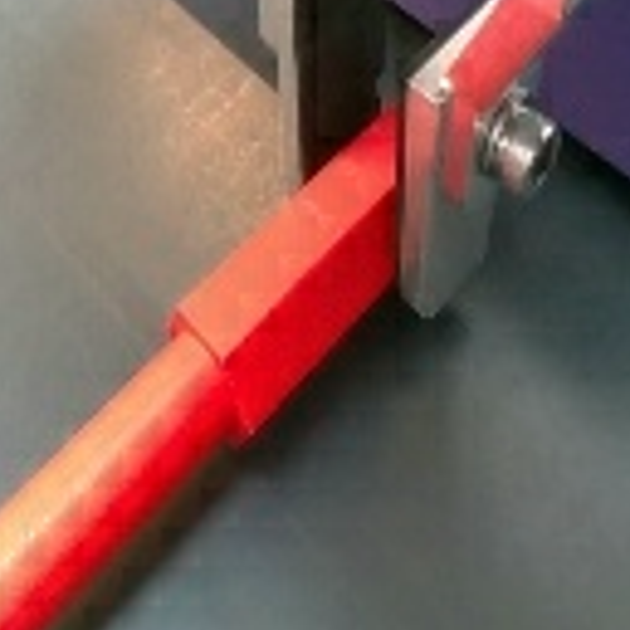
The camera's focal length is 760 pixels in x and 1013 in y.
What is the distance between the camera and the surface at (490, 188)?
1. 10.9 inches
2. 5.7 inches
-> 2
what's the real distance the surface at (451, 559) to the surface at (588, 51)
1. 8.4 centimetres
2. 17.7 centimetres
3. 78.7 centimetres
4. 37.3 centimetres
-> 1
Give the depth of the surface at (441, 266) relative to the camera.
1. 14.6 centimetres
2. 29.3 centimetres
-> 1
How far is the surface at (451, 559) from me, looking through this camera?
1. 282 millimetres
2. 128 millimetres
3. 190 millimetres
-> 2
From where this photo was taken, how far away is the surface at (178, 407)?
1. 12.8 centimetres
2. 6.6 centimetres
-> 1
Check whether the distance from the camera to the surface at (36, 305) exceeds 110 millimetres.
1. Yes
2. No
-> 1
